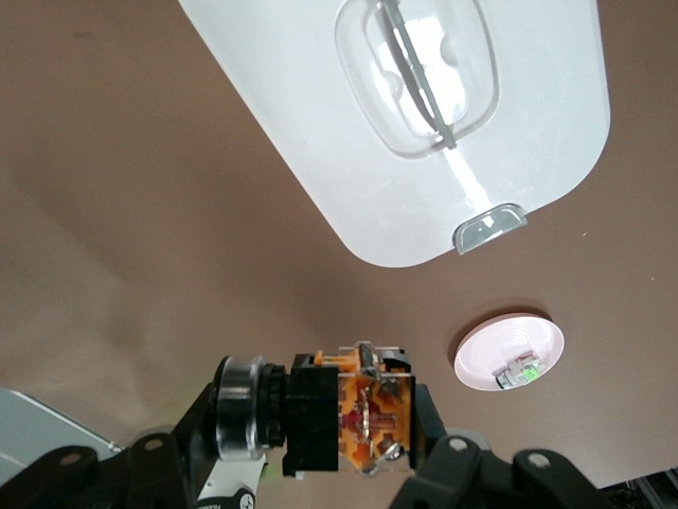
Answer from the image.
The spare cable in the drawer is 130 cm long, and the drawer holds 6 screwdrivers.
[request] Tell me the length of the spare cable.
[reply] 130 cm
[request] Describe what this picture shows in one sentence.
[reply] A brown surface holds a white lid with a handle and a small pale dish containing a little clear part, with a black gripper and a see-through orange and black component in the foreground.
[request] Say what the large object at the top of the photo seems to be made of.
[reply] It seems to be made of plastic.
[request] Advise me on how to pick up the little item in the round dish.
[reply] Grasp it gently by its sides so that the dish doesn't tip.
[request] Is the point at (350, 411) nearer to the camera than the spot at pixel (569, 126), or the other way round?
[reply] The point at (350, 411).
